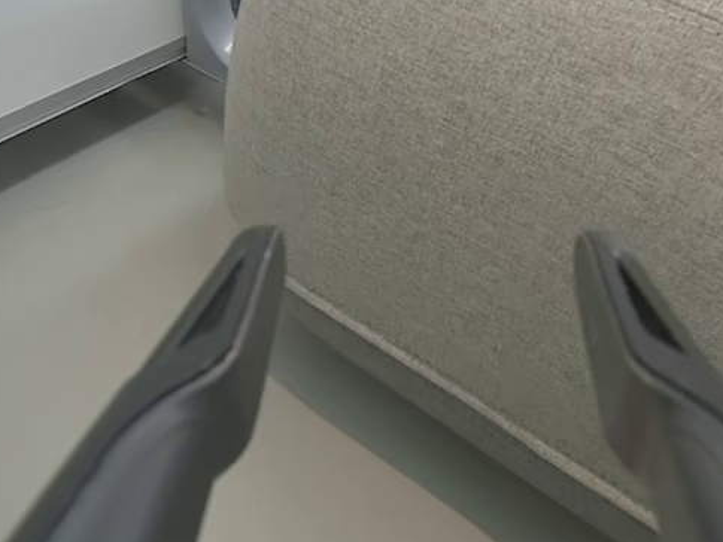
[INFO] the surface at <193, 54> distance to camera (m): 0.648
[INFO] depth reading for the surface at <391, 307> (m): 0.364
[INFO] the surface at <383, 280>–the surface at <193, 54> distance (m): 0.388
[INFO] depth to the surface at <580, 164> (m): 0.260
